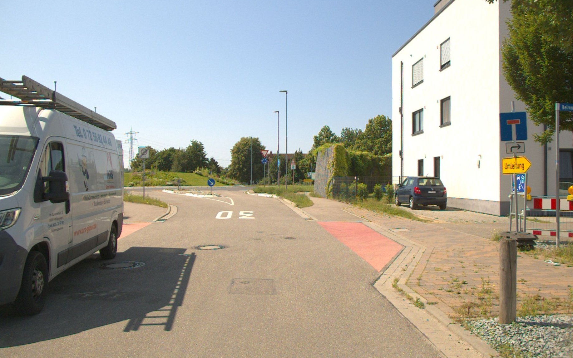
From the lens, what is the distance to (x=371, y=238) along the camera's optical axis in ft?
42.6

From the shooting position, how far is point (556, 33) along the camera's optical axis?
4704 millimetres

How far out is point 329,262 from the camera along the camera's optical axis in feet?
29.9

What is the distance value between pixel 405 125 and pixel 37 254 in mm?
29815

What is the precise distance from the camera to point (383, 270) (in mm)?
8629

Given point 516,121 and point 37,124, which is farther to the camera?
point 516,121

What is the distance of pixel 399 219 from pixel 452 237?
559cm

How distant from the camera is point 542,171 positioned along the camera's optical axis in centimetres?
2023

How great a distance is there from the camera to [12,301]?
516cm

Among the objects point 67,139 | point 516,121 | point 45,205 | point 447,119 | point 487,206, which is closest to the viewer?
point 45,205

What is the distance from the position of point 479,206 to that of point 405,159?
11310 millimetres

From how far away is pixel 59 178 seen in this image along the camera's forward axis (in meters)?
5.94

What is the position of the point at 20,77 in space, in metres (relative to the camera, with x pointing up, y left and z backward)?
(1.09, 3.00, -5.69)

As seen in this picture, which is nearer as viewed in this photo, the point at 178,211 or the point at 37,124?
the point at 37,124

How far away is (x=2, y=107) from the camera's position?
292 inches

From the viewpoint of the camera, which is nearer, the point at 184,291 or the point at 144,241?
the point at 184,291

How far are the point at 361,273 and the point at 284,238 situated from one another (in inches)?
180

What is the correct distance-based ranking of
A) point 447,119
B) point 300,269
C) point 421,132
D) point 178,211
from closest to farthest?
1. point 300,269
2. point 178,211
3. point 447,119
4. point 421,132

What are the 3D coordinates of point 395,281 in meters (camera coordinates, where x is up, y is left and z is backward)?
(-1.46, -1.62, -7.51)

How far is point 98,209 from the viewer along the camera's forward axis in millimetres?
8389

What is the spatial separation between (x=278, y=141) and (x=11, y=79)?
49.7 meters

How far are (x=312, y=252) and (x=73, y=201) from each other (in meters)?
5.03

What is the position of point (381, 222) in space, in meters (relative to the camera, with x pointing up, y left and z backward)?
(-1.49, -3.40, -18.04)
